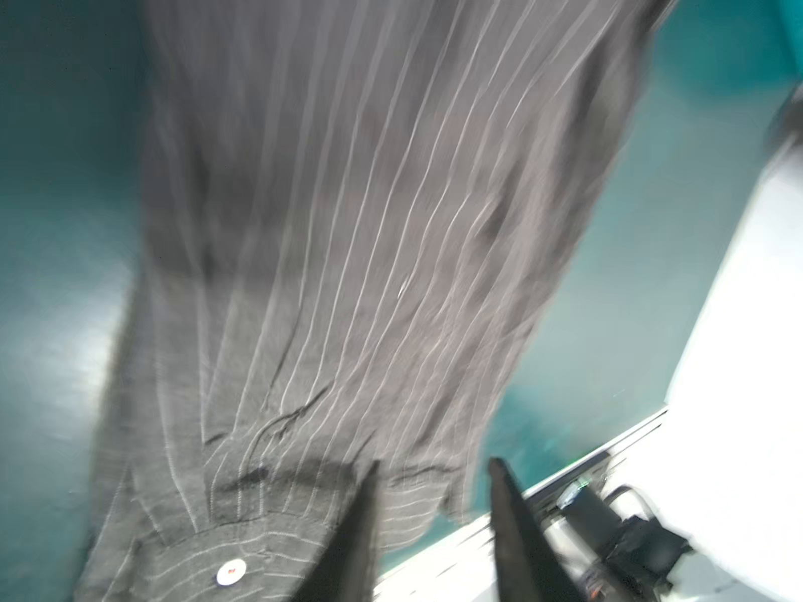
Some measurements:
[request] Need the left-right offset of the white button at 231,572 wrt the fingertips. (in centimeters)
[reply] 9.8 cm left
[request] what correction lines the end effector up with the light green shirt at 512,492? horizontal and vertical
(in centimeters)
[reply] Light green shirt not visible
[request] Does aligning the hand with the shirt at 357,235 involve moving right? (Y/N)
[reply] N
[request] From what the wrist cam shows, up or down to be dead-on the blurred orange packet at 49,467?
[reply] Blurred orange packet not found
